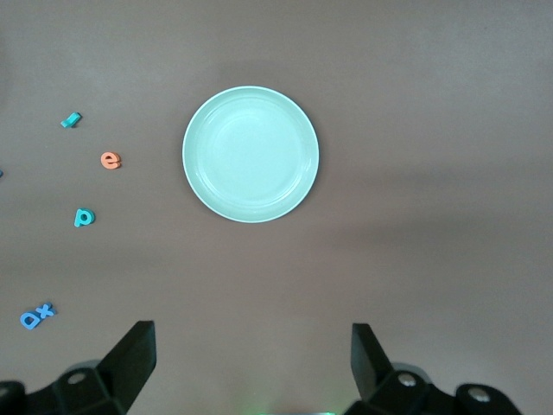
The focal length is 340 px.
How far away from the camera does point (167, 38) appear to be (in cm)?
46.5

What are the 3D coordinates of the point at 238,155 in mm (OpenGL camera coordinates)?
(-60, 81, -507)

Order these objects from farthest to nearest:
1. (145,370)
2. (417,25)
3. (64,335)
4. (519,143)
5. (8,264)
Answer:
(64,335), (8,264), (519,143), (417,25), (145,370)

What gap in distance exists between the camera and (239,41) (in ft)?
1.53

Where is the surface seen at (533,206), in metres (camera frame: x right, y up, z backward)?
(0.414, 0.004, -0.538)

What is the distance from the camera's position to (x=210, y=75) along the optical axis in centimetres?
47.9

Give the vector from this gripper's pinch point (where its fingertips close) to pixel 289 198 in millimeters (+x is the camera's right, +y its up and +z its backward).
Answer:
(28, 76, -351)

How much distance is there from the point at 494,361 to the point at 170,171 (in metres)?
0.68

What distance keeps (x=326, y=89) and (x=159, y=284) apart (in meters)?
0.42

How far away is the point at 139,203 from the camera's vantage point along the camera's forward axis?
0.53 metres

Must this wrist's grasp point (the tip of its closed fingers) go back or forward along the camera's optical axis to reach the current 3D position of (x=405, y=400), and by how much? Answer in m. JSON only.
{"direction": "back", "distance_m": 0.069}

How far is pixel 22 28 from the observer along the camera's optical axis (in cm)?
46.1

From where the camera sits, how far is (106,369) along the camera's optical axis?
113mm

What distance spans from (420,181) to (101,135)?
0.50 metres

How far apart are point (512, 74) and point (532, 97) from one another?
4.7 cm

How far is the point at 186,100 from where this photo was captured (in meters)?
0.49

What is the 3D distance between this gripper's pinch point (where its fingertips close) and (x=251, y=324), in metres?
0.46

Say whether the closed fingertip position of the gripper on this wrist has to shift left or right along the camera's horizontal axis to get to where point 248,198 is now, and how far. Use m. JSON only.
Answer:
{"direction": "left", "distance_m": 0.037}

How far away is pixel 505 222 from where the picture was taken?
54.5 centimetres

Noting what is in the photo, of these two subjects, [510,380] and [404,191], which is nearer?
[404,191]

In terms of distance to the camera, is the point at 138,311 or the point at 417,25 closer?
the point at 417,25

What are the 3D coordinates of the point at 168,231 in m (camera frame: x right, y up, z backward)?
(-0.179, -0.037, -0.546)

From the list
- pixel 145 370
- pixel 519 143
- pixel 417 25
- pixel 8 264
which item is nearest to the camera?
pixel 145 370

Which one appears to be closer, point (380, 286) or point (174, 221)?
point (174, 221)

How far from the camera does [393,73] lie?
48.1cm

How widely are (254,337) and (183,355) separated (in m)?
0.14

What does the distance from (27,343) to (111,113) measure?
457mm
